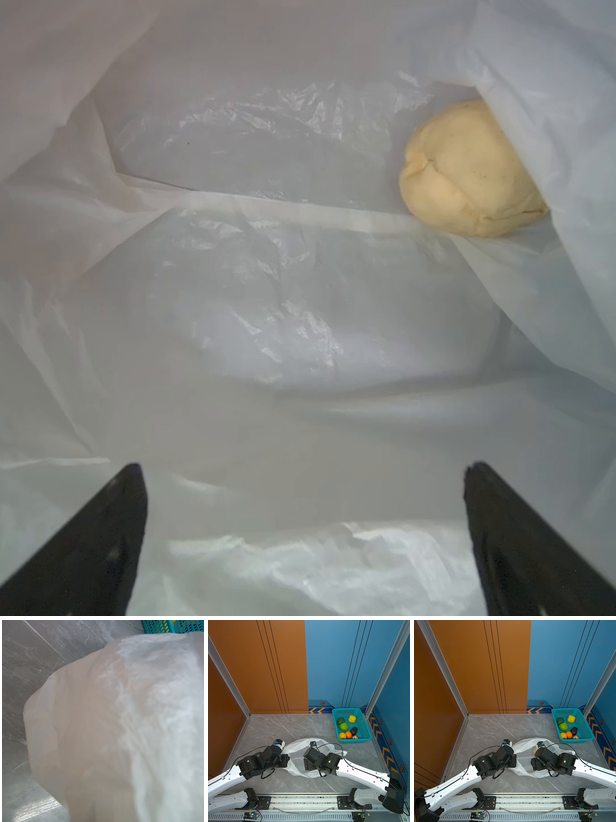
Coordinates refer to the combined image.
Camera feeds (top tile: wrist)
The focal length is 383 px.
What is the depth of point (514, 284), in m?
0.233
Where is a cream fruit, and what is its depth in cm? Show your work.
Pixel: (471, 172)
Opposite edges: (427, 122), (496, 238)
Span in pixels = sqrt((496 - 427)**2 + (238 - 122)**2) = 135 px
True span ~ 6.9 cm
Distance from the camera = focal length * true span / span in pixels = 383 * 6.9 / 135 = 19.6 cm
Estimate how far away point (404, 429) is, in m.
0.235
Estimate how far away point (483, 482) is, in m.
0.088
